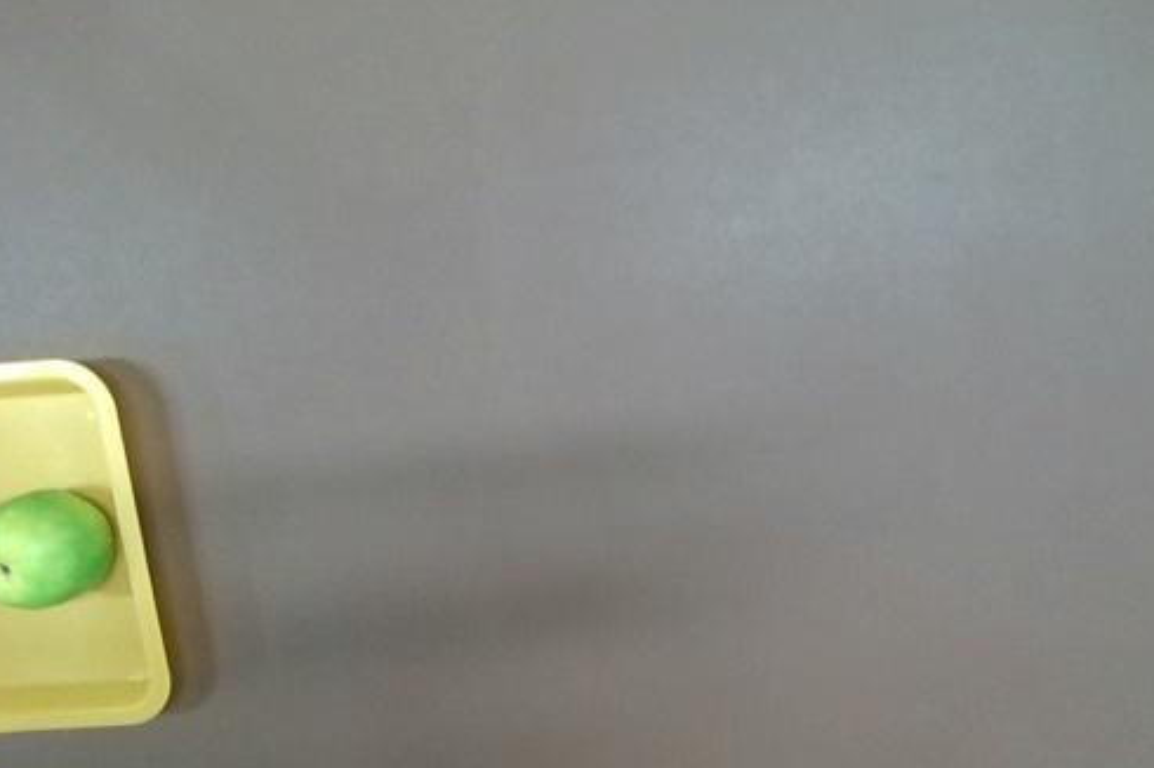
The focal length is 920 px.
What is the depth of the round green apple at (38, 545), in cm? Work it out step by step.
True span ≈ 7.4 cm
Edge pixels: (14, 497), (64, 598)
Span in the image = √((64 - 14)² + (598 - 497)²) = 113 px
Depth = focal length × true span / span in the image = 920 × 7.4 / 113 = 60.2 cm
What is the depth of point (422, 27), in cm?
57.5
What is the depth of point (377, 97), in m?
0.585
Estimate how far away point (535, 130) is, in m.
0.586
